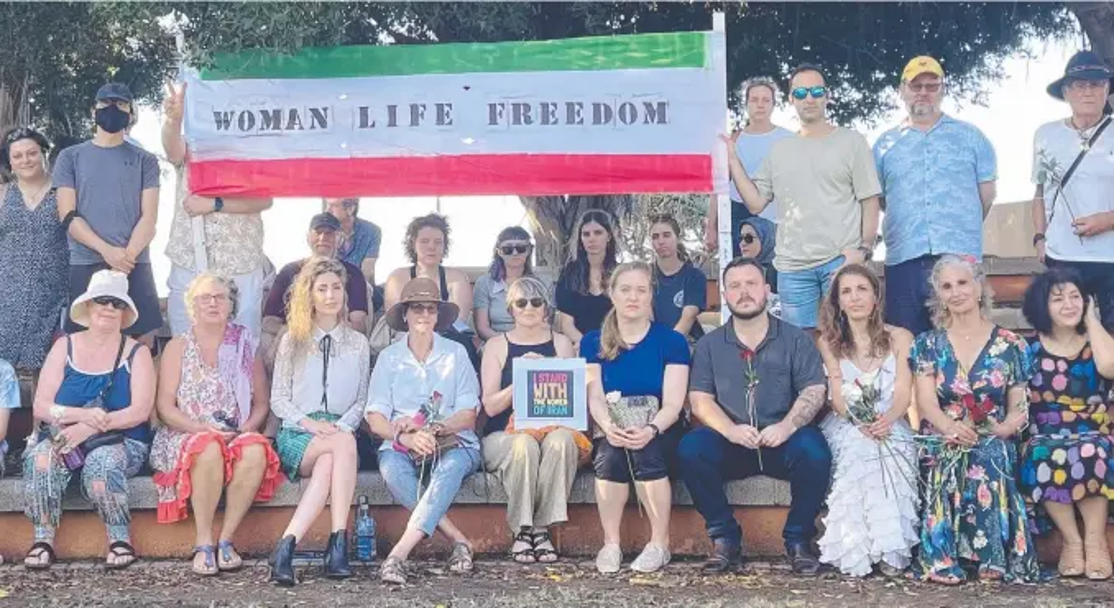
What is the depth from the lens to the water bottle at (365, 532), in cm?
685.9
